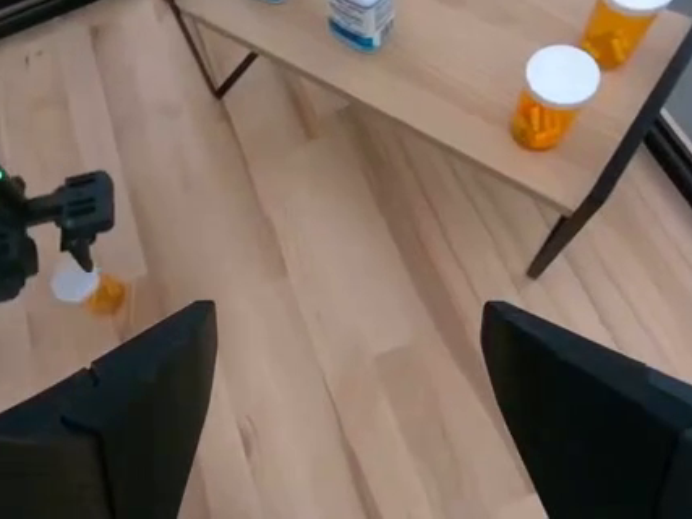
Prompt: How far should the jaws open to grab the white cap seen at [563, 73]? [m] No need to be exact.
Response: About 0.04m across.

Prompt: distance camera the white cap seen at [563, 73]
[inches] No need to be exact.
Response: The camera is 13in from the white cap seen at [563, 73].

